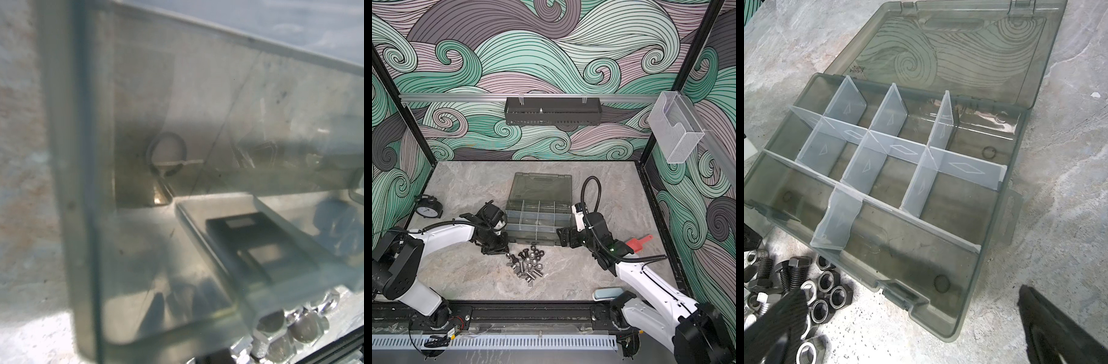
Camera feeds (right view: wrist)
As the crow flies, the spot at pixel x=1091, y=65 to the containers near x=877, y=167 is 28 cm.
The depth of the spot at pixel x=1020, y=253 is 21 cm.
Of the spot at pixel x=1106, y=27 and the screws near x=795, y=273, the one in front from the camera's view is the screws near x=795, y=273.
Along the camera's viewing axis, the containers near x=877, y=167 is 26 cm out.
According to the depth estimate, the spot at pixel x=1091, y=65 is 26 cm from the camera.
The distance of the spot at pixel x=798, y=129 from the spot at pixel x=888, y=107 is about 16 cm.
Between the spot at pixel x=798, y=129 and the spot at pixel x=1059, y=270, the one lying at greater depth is the spot at pixel x=798, y=129.
